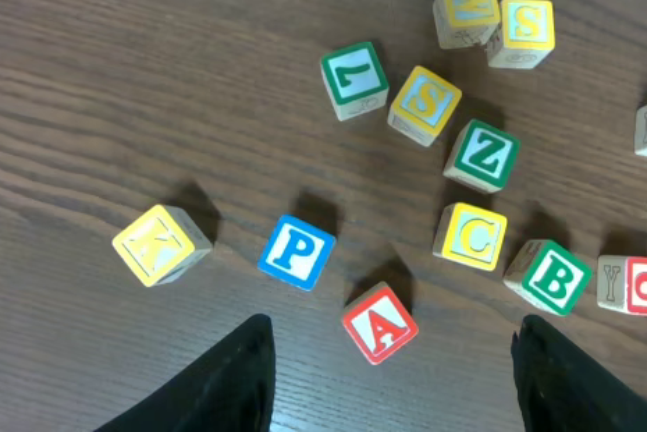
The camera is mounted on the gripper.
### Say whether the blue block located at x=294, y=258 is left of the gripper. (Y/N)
Y

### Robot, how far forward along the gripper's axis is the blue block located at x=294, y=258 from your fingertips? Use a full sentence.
Ignoring sideways offset, the blue block located at x=294, y=258 is ahead of the fingertips along the approach axis by 11.7 centimetres.

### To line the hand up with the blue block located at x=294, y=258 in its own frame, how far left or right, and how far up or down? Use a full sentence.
Move the gripper 4.8 centimetres to the left and 6.3 centimetres down.

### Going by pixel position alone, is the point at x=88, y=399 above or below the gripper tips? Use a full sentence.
The point at x=88, y=399 appears below the gripper tips in the photo.

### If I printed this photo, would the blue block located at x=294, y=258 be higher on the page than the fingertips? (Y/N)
Y.

